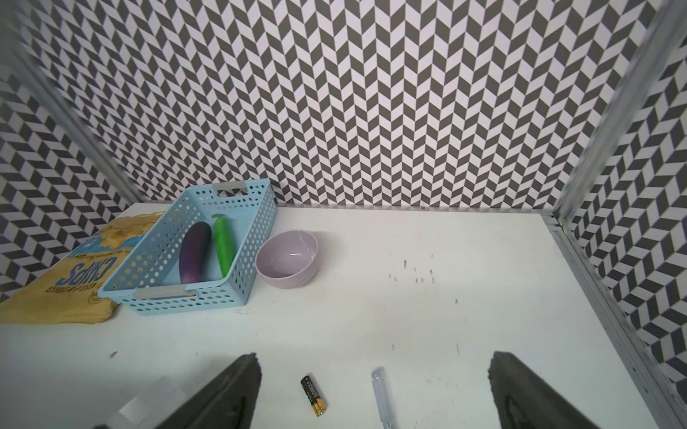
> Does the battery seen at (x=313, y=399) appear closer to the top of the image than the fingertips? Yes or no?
No
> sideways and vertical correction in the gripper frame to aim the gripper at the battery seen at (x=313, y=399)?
5.4 cm to the left, 25.5 cm down
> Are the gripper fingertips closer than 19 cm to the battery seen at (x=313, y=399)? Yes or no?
No
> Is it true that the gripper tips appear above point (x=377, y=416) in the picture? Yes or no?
Yes
